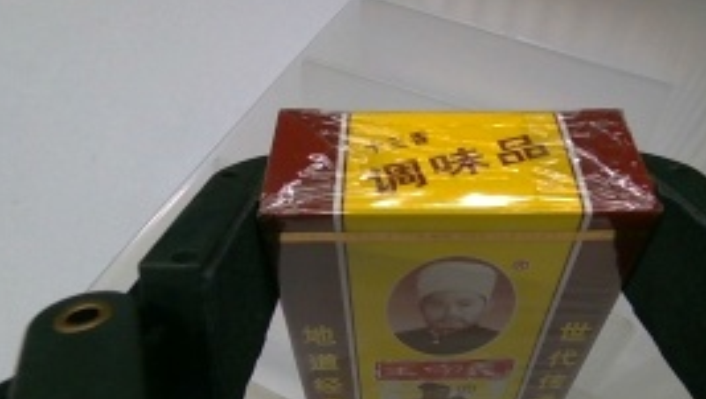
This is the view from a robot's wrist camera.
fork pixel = no fork visible
the yellow box at 456,273 z distance from camera (inches) = 3
